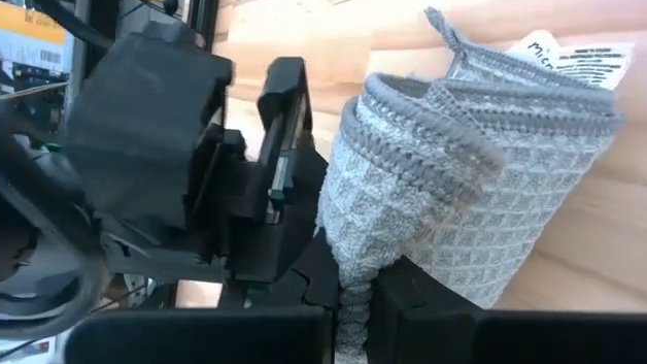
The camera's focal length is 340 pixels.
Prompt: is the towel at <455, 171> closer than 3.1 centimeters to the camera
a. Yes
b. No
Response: b.

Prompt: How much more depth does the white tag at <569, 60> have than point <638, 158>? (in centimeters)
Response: 2.0 centimeters.

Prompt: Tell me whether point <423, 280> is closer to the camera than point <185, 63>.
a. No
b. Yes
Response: b.

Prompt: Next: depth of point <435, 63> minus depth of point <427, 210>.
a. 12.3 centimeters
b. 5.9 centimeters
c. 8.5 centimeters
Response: a.

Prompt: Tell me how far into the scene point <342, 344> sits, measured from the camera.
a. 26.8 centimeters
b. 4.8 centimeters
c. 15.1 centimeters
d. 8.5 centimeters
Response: d.

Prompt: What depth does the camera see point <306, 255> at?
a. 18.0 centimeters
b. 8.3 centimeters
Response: b.

